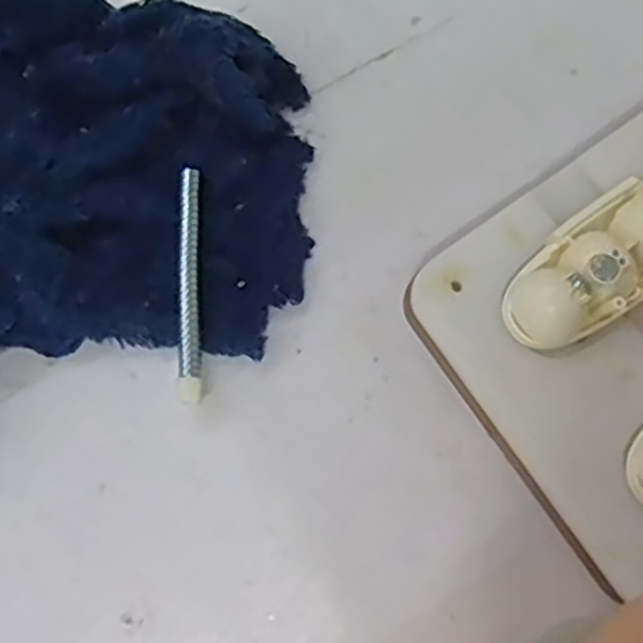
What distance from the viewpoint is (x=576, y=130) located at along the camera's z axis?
22.5 centimetres

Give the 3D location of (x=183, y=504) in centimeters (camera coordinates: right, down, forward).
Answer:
(-3.5, 4.6, 21.2)

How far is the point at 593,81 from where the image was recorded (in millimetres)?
228

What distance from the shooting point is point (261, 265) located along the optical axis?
21.3 centimetres

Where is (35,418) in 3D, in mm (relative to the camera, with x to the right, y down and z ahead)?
(-73, 24, 213)

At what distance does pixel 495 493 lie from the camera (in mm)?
213

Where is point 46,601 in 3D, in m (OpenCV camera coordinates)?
(-0.067, 0.068, 0.207)

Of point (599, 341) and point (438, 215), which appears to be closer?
point (599, 341)

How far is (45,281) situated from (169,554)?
7.4cm

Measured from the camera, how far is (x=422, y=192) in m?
0.22

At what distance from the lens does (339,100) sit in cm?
22.6

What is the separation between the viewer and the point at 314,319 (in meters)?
0.22

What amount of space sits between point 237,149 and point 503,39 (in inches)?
3.29

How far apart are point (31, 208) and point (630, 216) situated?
0.484 ft

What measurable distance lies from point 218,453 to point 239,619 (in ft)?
0.13

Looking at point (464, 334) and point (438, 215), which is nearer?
point (464, 334)

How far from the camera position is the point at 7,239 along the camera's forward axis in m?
0.21

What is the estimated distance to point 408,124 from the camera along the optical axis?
0.740ft

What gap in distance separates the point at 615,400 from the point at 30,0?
18.0 centimetres

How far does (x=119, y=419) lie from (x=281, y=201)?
70mm
